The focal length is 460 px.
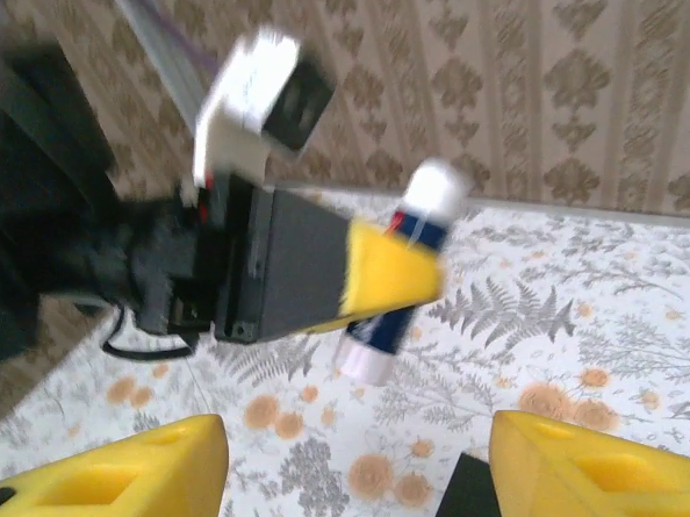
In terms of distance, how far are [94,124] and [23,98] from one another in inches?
1.35

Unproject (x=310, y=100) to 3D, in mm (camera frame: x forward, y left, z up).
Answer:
(207, 16, 72)

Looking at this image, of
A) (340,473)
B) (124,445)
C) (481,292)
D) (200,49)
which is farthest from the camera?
(200,49)

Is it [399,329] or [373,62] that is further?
[373,62]

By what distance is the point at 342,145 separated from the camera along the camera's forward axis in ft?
2.50

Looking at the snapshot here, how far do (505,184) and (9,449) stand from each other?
0.74m

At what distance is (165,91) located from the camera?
81.2cm

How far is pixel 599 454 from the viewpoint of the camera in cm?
7.0

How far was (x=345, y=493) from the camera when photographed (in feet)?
1.35

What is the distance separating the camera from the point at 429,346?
0.50 meters

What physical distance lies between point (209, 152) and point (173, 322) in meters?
0.07

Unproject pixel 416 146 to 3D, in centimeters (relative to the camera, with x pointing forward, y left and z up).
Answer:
(68.3, -10.8, 16.8)

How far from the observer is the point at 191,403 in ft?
1.77

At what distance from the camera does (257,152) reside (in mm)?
205

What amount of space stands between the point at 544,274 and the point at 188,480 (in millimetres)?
517

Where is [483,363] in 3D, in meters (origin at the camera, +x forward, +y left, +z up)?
(0.464, -0.143, -0.108)

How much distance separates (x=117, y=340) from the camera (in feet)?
2.17

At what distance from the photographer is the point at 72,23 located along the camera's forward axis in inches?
26.50

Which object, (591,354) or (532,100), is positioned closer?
(591,354)

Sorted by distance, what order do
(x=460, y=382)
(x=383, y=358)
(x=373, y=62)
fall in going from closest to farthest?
(x=383, y=358)
(x=460, y=382)
(x=373, y=62)

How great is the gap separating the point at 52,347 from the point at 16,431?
0.16 metres

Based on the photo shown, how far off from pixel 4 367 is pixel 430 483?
2.099 feet
